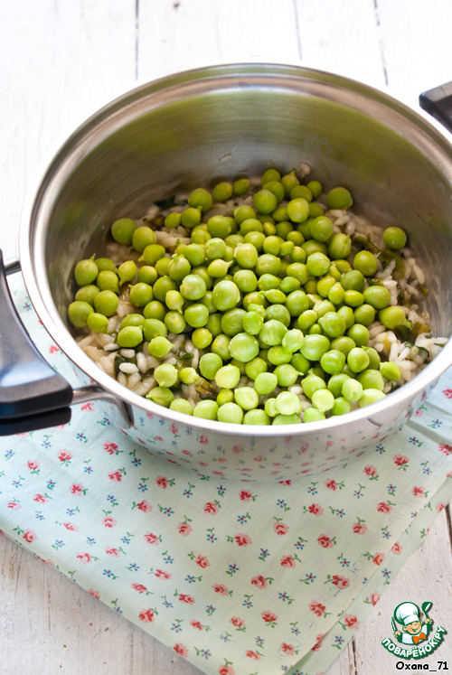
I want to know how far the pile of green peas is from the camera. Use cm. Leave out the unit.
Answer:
42.3
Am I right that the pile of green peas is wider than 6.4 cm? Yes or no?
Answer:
Yes.
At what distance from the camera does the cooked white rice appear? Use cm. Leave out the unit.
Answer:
45.6
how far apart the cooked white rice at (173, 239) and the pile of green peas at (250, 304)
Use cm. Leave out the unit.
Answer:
5.9
